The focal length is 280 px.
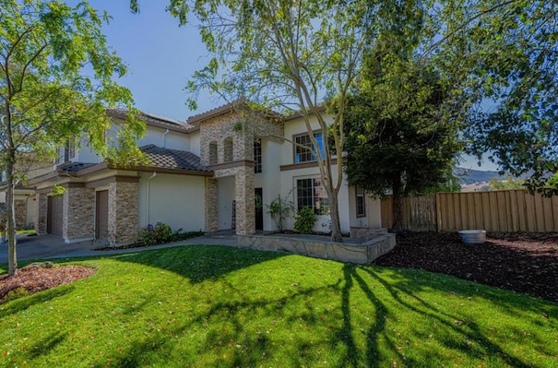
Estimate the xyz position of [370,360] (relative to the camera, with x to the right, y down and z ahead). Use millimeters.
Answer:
(1068, 2061, 3286)

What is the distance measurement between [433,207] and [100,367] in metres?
13.5

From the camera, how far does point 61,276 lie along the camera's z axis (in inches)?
253

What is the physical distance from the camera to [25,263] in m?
8.57

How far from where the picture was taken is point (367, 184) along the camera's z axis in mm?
11479

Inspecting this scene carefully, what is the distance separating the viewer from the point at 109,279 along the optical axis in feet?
19.7

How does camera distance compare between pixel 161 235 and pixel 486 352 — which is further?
pixel 161 235

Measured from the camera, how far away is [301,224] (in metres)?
13.1

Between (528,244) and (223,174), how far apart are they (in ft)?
39.5

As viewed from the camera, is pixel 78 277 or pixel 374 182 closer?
pixel 78 277

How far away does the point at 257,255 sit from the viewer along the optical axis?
8212 millimetres

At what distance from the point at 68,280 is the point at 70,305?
187 centimetres

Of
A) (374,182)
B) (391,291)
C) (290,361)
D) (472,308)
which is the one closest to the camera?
(290,361)

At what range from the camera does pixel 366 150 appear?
10.6 m

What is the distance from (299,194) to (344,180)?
2.57 m

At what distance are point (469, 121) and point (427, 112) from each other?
7.34 feet

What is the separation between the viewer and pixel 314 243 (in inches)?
345

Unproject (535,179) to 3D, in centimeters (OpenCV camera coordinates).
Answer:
(453, -8, 498)

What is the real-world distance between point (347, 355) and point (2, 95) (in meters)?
8.34

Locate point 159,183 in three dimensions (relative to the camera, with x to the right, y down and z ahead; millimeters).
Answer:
(-5616, -44, 12932)

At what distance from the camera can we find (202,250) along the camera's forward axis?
338 inches

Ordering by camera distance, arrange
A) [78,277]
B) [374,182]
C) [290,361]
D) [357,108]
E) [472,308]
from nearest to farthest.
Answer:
[290,361] → [472,308] → [78,277] → [357,108] → [374,182]

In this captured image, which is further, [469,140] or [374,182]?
[374,182]
